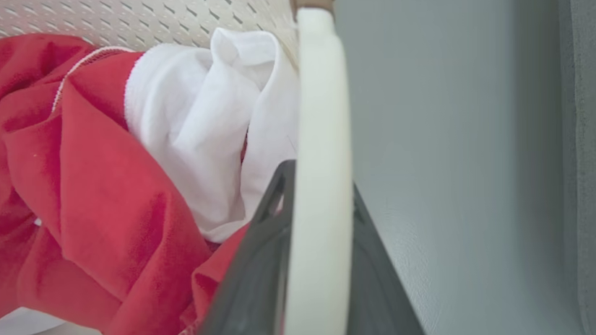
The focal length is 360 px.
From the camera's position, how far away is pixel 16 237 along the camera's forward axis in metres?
0.192

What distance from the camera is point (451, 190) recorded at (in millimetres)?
216

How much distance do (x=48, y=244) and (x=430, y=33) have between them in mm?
251

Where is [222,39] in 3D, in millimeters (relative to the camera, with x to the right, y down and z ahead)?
(-34, -58, 162)

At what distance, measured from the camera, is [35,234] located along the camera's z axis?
0.636ft

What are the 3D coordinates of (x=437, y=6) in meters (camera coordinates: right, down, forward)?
(0.093, -0.108, 0.228)

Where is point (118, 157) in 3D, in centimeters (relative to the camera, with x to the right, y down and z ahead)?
(-7.3, -0.4, 15.1)

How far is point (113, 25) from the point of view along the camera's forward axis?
0.196m

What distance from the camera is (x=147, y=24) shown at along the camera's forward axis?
19.6 cm

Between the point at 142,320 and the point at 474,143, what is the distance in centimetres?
20.1

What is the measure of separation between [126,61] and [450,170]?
0.620 ft

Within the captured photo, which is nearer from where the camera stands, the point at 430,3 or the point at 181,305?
the point at 181,305

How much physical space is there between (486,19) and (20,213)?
0.294m

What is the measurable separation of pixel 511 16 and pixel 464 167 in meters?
0.108

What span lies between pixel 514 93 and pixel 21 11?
0.287 m

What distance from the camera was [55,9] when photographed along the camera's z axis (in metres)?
0.189

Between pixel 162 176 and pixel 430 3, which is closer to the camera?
pixel 162 176

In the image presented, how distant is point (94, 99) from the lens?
6.67 inches

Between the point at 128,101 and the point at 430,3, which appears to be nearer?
the point at 128,101

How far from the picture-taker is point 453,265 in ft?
0.703

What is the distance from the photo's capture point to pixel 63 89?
168 mm
